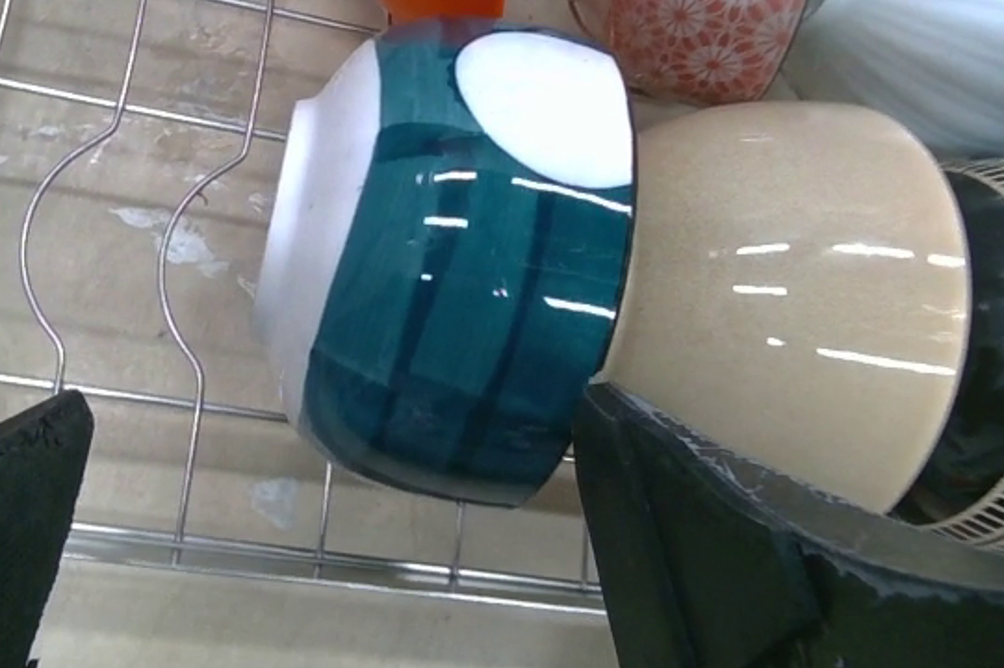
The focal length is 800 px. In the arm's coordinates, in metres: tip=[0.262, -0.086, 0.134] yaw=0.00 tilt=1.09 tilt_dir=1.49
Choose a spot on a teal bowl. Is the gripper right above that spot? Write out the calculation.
Teal bowl: pixel (459, 279)
Going straight down, the gripper lands at: (342, 402)
Offset right in the image ~ 0.018 m
Offset up in the image ~ 0.020 m
Image right, in the arm's axes = (cos(yaw), sin(yaw)) = (cos(0.00), sin(0.00)) = (1.000, 0.000)
Image up, in the arm's axes = (-sin(yaw), cos(yaw)) = (0.000, 1.000)
Move = offset right * image right + offset up * image up = 0.018 * (1.000, 0.000) + 0.020 * (0.000, 1.000) = (0.018, 0.020) m
Target = tip + move = (0.262, -0.086) + (0.018, 0.020) = (0.280, -0.066) m
Distance to move = sqrt(0.018**2 + 0.020**2) = 0.027 m
Lined up (within 0.02 m)? 0.027 >= 0.02, so no
